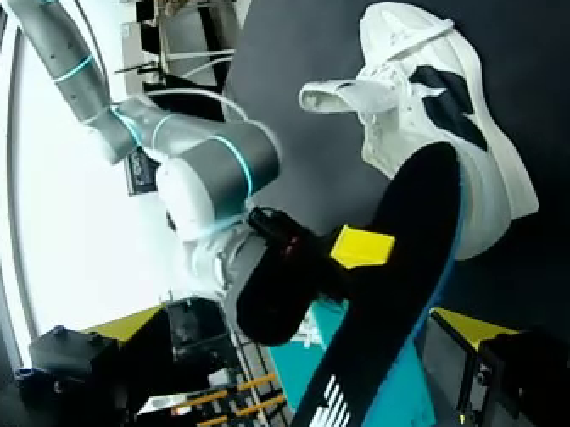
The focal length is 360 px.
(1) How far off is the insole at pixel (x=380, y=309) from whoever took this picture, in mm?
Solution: Maybe 202 mm.
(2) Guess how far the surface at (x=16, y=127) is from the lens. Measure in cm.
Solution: About 288.5 cm.
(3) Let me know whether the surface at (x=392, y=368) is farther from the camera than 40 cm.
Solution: no
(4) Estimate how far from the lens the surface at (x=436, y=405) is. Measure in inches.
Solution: Estimated at 18.7 in.
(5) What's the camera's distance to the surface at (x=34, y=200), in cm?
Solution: 284.0 cm.
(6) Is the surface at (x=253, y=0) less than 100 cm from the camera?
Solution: yes
